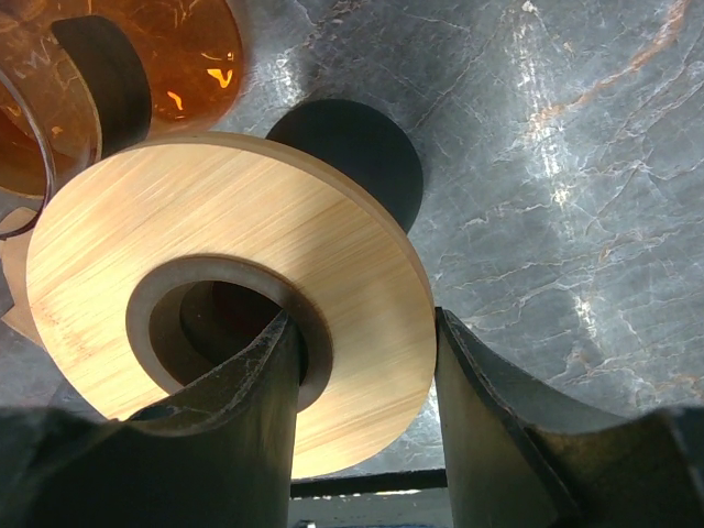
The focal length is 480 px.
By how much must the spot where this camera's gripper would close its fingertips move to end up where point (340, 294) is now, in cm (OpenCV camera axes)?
(-0.8, -1.0, -2.4)

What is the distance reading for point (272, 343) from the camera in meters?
0.113

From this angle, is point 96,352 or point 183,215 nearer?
point 183,215

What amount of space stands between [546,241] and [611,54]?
0.327 feet

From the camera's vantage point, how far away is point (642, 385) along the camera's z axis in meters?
0.310

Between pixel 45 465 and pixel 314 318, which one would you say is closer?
pixel 45 465

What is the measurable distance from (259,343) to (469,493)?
0.187 ft

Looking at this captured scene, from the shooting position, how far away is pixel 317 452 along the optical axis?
0.518 ft

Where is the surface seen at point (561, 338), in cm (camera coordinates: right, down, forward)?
(13.6, 4.8, 30.0)

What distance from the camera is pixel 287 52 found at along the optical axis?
0.232 metres

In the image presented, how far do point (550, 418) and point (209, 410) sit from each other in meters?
0.052

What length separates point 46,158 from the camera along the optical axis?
0.450 ft

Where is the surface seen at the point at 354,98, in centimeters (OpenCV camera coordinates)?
(0.2, -8.3, 23.8)

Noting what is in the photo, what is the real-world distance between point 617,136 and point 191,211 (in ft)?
0.673

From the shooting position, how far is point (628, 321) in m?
0.282

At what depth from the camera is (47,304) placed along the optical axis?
0.457ft

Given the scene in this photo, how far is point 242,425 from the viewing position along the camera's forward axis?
78 millimetres

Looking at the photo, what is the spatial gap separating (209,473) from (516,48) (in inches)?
8.50

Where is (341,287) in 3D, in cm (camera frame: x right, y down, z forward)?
(-0.3, 0.6, 12.4)

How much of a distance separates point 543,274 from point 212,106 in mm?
208

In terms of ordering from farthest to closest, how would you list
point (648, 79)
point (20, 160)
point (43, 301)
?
point (648, 79), point (20, 160), point (43, 301)

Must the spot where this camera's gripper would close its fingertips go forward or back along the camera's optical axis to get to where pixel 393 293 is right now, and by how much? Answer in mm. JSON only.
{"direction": "back", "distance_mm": 26}

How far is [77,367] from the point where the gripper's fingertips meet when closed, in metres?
0.092

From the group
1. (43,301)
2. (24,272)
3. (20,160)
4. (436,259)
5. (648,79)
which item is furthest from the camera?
(24,272)

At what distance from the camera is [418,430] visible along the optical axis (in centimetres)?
37.9

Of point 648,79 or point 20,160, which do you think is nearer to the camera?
point 20,160

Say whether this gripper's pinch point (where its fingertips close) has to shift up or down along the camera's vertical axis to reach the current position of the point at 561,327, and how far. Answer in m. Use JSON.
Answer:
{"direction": "down", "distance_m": 0.022}
